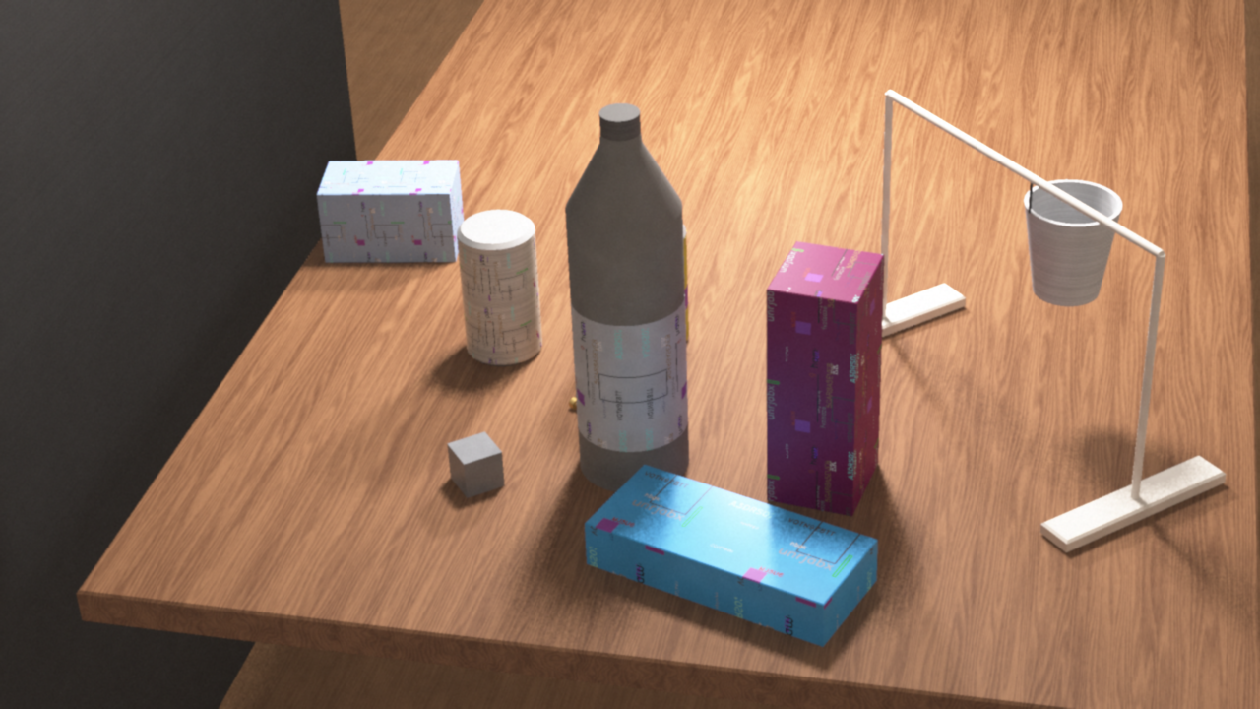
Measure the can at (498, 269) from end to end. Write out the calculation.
True size: about 13.3 cm
Edges: (494, 210), (505, 365)
Apparent size = sqrt((505 - 494)^2 + (365 - 210)^2) = 155 px
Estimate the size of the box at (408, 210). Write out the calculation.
True size: about 13.1 cm
Edges: (319, 212), (462, 210)
Apparent size = sqrt((462 - 319)^2 + (212 - 210)^2) = 143 px
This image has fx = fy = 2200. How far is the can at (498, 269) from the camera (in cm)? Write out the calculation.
Depth = focal length * true size / apparent size = 2200 * 13.3 / 155 = 188.8 cm
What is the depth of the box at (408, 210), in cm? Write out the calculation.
Depth = focal length * true size / apparent size = 2200 * 13.1 / 143 = 201.5 cm
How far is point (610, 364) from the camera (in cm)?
166.8
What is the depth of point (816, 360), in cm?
162.9
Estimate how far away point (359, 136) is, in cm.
405.2
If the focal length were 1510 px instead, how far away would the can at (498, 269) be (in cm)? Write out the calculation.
Depth = focal length * true size / apparent size = 1510 * 13.3 / 155 = 129.6 cm
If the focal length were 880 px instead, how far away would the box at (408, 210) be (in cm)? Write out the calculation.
Depth = focal length * true size / apparent size = 880 * 13.1 / 143 = 80.6 cm
